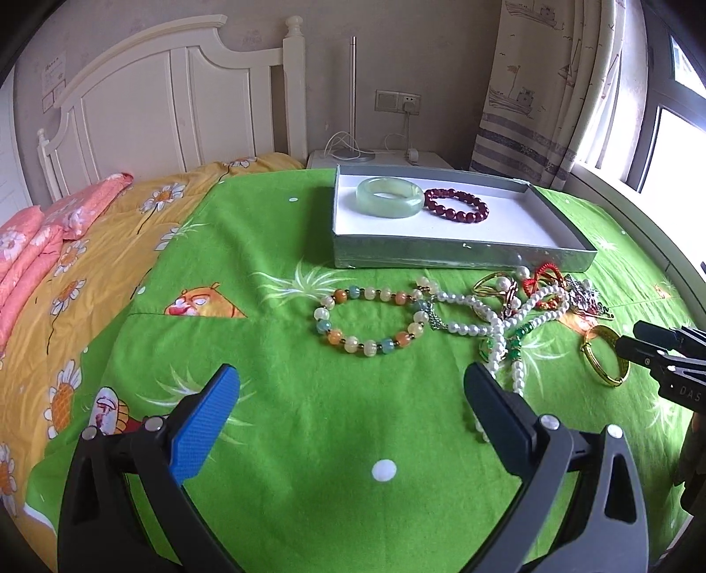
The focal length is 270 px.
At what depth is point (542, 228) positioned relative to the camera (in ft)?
0.958

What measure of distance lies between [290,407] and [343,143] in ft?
3.153

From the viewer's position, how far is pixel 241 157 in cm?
92.0

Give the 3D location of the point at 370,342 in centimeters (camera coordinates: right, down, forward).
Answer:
(1.1, 3.2, 16.4)

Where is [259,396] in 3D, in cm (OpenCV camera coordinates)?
(-5.4, 6.2, 14.3)

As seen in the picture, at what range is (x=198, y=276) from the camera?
21.4 centimetres

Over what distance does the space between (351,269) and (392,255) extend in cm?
3.5

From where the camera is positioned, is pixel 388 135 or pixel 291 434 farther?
pixel 388 135

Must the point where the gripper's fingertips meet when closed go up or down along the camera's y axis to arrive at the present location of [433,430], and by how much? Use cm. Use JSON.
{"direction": "down", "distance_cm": 4.2}

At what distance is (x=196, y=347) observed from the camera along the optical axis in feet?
0.538

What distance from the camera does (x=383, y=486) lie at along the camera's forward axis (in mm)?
110

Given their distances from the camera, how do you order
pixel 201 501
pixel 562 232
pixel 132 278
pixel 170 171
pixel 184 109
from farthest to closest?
pixel 170 171, pixel 184 109, pixel 132 278, pixel 562 232, pixel 201 501

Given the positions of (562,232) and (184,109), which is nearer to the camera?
(562,232)

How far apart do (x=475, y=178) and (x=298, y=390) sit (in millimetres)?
351

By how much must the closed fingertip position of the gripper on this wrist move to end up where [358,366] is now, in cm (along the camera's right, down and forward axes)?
(0.4, 1.1, 3.0)

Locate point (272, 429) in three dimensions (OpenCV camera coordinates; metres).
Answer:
(-0.043, 0.076, 0.130)

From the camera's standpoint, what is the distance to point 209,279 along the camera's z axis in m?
0.212

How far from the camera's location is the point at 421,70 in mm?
760

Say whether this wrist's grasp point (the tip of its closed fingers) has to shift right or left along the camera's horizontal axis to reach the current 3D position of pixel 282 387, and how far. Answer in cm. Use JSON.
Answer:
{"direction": "left", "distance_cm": 4.1}

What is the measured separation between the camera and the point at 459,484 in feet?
0.352

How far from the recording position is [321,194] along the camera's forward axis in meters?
0.327

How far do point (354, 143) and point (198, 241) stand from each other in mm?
820

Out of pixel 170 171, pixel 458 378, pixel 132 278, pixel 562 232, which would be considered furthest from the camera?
pixel 170 171

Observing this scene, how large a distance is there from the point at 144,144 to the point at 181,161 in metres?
0.221

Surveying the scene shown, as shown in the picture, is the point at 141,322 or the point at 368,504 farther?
the point at 141,322

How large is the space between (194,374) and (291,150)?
0.970m

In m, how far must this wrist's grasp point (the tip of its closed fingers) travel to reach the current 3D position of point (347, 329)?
0.050
